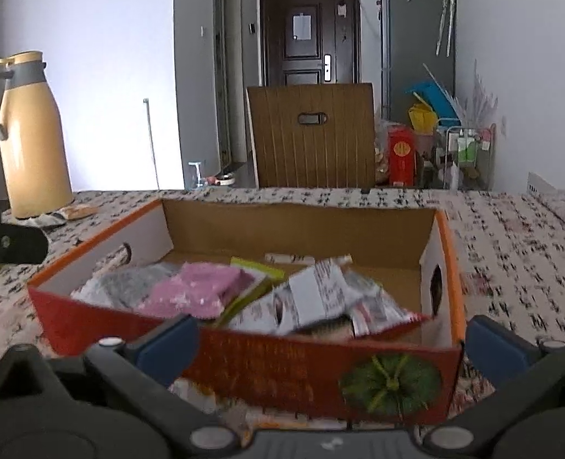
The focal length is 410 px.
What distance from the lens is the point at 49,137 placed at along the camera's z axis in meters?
0.672

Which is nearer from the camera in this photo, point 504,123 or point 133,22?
point 504,123

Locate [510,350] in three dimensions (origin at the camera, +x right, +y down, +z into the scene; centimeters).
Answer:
(5.9, 3.3, 9.3)

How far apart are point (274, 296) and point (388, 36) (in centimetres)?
296.2

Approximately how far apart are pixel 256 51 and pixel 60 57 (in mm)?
2384

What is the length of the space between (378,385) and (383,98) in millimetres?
3061

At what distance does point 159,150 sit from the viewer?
2.902 m

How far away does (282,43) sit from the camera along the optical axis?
452.4cm

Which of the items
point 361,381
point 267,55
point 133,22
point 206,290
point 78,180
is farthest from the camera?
point 267,55

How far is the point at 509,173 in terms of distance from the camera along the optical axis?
1.641m

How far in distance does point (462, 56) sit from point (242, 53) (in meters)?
2.346

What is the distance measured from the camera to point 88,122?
2909 millimetres

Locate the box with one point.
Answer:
(278, 369)

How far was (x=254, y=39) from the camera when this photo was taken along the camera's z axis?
435.3 cm

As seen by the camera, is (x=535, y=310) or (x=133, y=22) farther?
(x=133, y=22)

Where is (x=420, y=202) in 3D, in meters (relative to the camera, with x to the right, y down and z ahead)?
(0.220, -0.043, 0.632)

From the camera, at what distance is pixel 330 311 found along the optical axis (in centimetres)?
24.0

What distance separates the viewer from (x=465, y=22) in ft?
7.486
